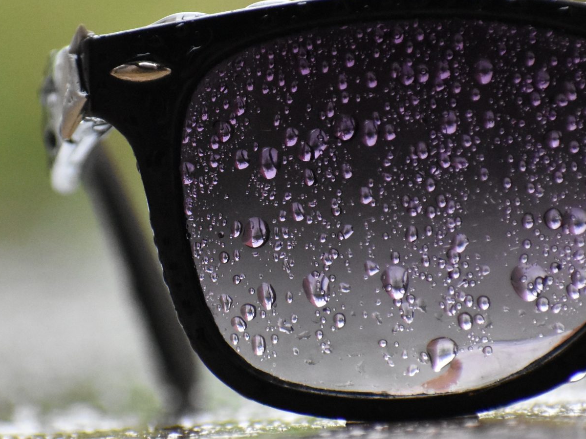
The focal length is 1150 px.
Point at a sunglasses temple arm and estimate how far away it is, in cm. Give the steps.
Position in the image: (143, 280)
Edge pixels: (94, 150), (193, 407)
Span in pixels = √((193 - 94)² + (407 - 150)²) = 275 px
Actual span ≈ 3.9 cm
Distance = focal length · actual span / span in pixels = 1150 · 3.9 / 275 = 16.3 cm
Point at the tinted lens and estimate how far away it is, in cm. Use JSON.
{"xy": [414, 199], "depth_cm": 11.4}
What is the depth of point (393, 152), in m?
0.114
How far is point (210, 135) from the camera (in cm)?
11.9
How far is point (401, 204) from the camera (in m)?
0.113
